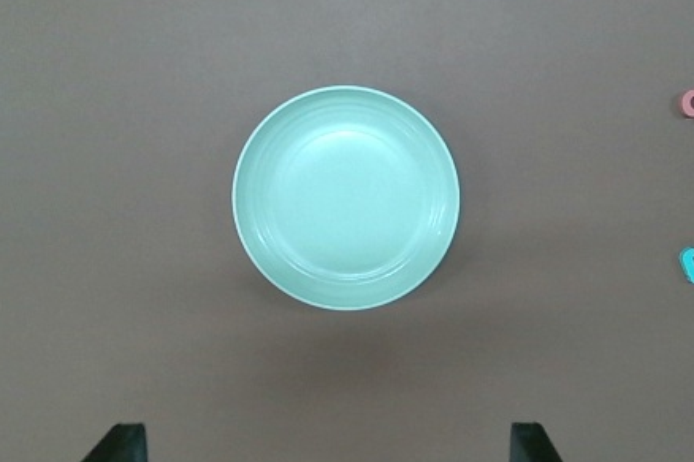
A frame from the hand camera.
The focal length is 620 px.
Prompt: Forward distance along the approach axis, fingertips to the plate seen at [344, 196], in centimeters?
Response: 39 centimetres forward.

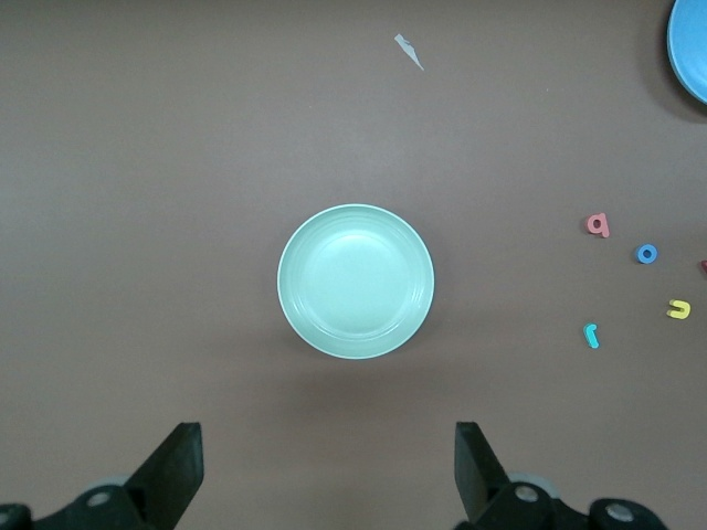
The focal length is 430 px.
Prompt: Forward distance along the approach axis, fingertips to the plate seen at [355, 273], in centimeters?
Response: 40 centimetres forward.

